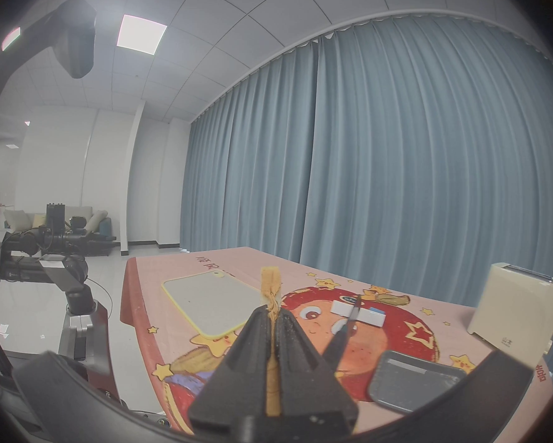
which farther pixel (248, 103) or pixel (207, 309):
Pixel (248, 103).
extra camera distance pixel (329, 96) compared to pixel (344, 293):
66 cm.
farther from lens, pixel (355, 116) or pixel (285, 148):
Pixel (285, 148).
